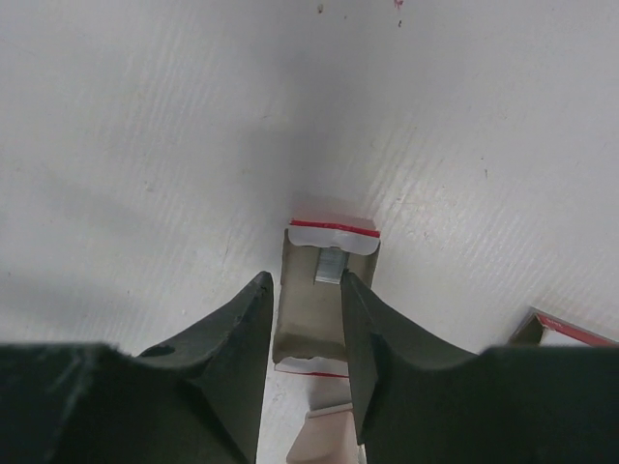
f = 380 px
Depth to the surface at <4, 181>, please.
Roughly 159 millimeters.

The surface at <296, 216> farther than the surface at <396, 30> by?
Roughly 24 millimeters farther from the camera.

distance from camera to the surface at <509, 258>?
Estimated at 167 millimeters.

